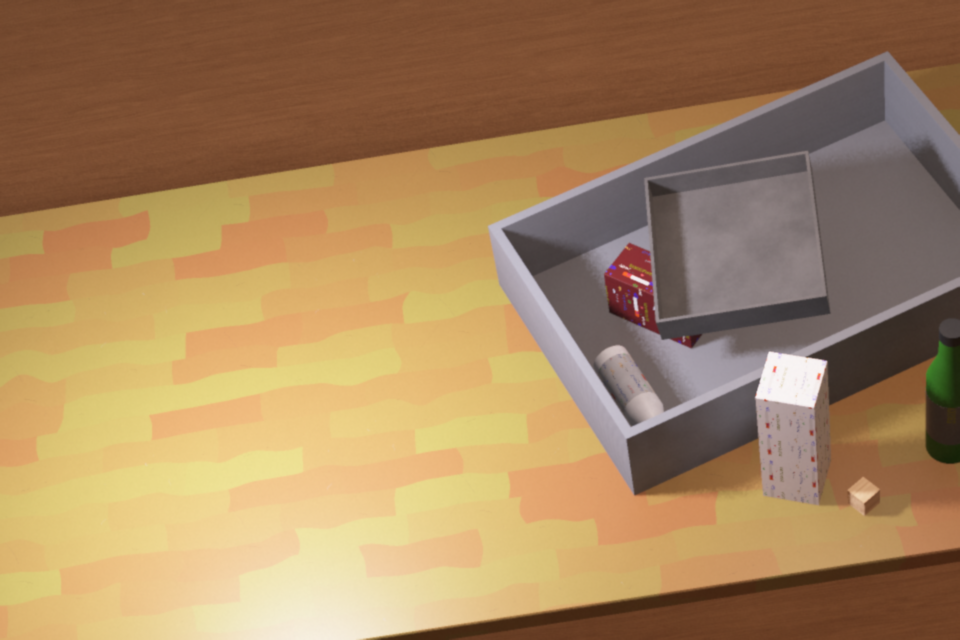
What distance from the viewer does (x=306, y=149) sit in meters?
4.734

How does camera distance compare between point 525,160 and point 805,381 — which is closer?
point 805,381

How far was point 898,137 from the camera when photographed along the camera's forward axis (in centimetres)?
351.1

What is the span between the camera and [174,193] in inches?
142.77

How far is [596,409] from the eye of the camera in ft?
10.473

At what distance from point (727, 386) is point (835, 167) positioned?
49.5cm

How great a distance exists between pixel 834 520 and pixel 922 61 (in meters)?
1.739

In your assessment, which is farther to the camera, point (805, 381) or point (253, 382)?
point (253, 382)

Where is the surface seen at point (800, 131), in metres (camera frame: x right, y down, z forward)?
(0.435, -0.256, 3.472)

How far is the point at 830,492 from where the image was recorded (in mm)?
3160

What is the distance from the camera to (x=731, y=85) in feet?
15.408

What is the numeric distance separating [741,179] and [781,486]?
1.438 feet

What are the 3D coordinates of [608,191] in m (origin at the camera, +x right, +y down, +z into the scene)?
(0.170, -0.170, 3.386)

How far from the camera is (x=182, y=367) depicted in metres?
3.422

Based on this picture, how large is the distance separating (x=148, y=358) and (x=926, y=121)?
108.5 centimetres

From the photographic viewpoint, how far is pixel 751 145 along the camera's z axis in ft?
11.310

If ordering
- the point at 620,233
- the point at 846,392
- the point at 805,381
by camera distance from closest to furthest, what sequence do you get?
the point at 805,381, the point at 846,392, the point at 620,233
